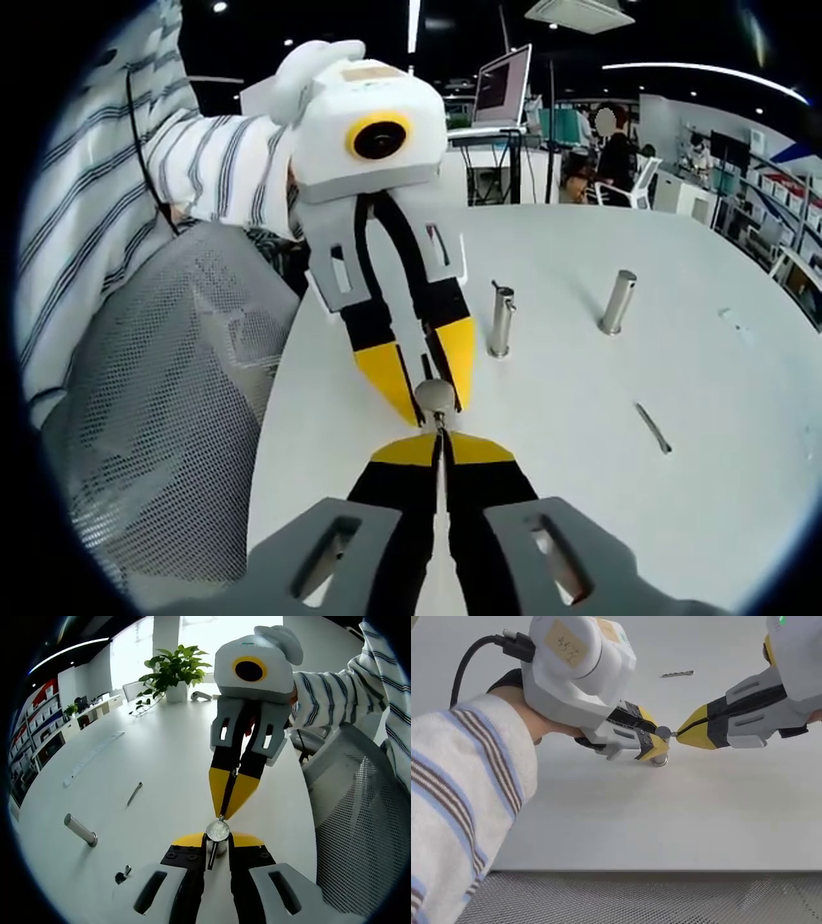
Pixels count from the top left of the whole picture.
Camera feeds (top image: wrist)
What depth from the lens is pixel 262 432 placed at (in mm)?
176

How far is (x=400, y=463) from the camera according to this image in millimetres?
84

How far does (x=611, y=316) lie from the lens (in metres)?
0.218

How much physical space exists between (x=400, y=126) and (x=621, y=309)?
0.238 meters

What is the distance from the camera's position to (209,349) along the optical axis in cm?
19.8

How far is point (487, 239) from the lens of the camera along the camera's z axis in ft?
1.356

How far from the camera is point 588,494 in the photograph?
0.120m

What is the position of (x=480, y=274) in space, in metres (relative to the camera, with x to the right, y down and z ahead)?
(0.067, -0.048, 0.329)

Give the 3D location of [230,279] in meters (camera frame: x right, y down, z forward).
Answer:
(-0.220, -0.039, 0.245)

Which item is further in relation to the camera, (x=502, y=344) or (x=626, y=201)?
(x=626, y=201)

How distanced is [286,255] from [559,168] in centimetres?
181.3

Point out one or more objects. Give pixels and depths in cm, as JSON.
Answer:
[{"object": "thin cotter pin", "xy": [441, 438], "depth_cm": 11.1}]

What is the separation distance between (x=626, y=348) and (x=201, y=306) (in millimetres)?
421

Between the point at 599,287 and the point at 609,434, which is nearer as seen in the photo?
the point at 609,434

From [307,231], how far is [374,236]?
35.0 cm

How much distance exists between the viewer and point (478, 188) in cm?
227.9

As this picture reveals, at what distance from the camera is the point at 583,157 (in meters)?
1.907

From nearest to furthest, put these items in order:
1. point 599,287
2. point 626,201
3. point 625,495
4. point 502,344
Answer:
point 625,495
point 502,344
point 599,287
point 626,201
